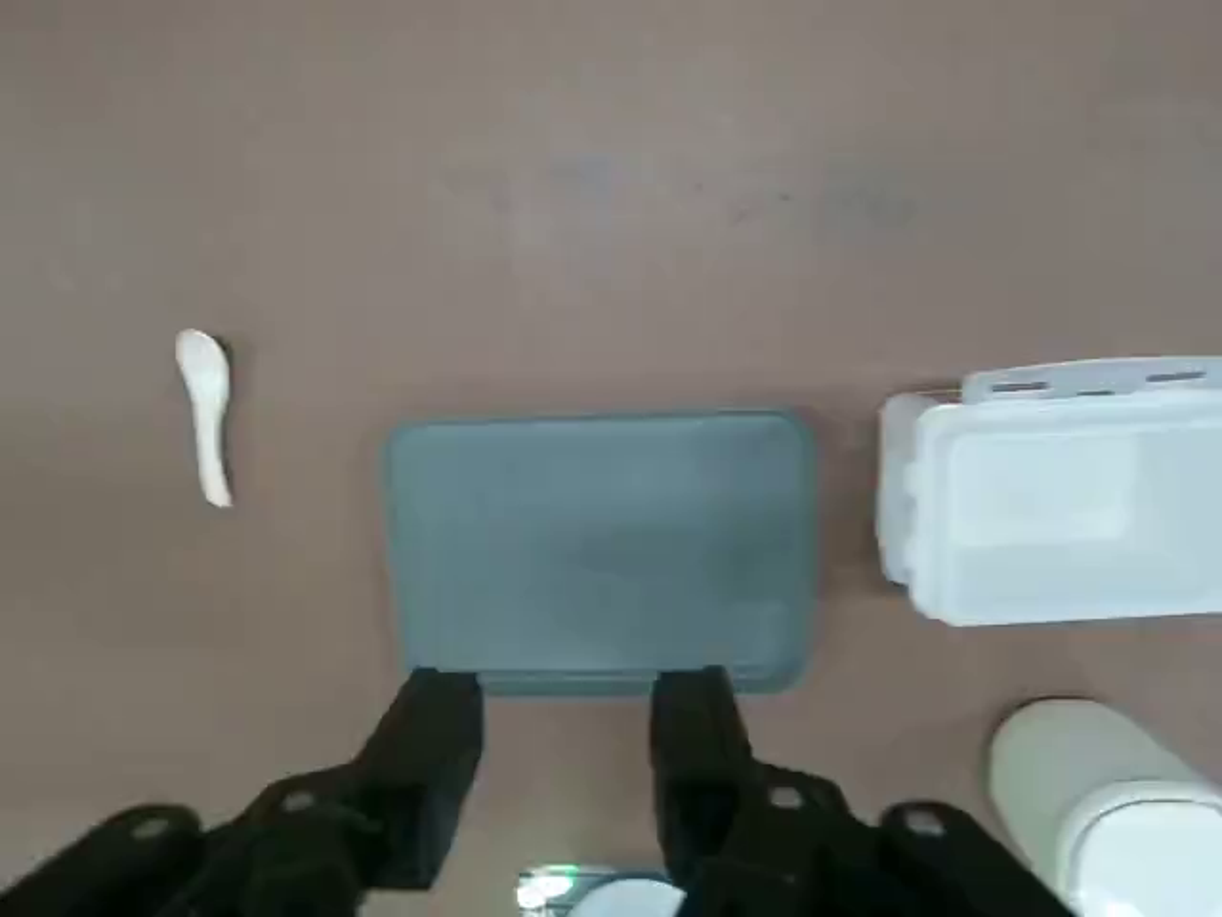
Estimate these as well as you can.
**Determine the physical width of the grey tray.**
0.24 m

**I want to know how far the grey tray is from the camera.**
0.62 m

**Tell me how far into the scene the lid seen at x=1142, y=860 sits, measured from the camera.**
0.49 m

